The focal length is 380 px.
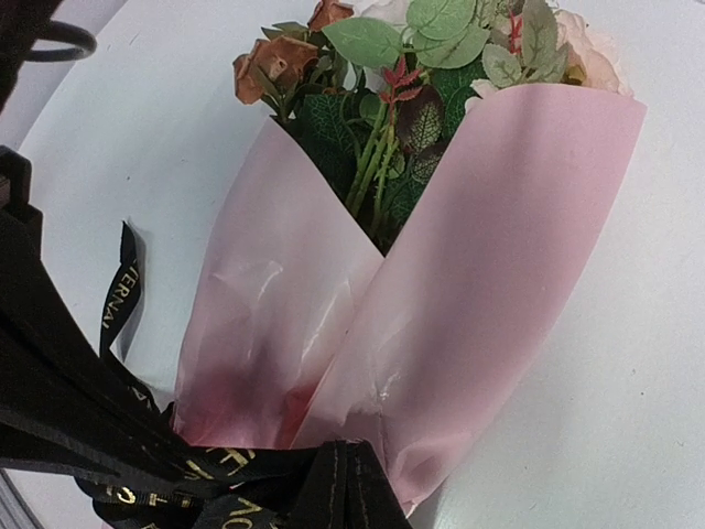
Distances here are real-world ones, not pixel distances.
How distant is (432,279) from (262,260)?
0.07 metres

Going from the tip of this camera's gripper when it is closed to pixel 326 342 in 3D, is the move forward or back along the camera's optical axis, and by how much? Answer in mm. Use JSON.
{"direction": "forward", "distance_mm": 31}

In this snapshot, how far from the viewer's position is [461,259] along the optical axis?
0.12m

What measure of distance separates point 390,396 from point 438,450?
29mm

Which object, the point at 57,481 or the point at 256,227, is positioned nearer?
the point at 256,227

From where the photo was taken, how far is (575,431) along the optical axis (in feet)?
0.50

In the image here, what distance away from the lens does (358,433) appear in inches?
4.27

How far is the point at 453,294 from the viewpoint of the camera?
0.384 ft

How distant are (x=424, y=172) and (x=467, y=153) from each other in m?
0.05

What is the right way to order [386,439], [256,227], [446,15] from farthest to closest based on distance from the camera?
[446,15] → [256,227] → [386,439]

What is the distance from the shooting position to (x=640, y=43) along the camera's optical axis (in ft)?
0.67

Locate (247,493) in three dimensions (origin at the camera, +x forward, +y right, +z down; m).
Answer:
(0.081, -0.024, 0.057)

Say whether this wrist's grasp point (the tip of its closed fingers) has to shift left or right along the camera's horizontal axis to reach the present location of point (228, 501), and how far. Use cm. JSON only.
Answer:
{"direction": "left", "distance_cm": 3.1}

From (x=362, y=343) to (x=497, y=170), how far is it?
0.235ft

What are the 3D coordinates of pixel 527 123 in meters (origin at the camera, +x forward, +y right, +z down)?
(0.114, 0.062, -0.048)

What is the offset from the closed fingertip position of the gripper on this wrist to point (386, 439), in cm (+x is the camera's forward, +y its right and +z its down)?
(1.4, 1.0, 0.2)

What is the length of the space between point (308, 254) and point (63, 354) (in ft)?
0.29

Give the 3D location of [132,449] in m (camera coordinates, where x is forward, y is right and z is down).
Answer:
(0.070, -0.048, 0.042)

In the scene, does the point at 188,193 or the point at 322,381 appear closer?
the point at 322,381

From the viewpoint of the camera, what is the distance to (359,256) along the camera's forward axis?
0.412 ft

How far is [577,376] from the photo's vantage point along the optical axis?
0.16m

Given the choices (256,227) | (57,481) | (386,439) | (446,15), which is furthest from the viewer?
(57,481)

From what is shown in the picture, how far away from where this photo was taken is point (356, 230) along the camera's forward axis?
12.8cm

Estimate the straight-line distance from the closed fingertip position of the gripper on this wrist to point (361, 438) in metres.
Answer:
0.01

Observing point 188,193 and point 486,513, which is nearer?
point 486,513

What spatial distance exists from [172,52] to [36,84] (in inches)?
11.95

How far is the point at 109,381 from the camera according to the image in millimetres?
75
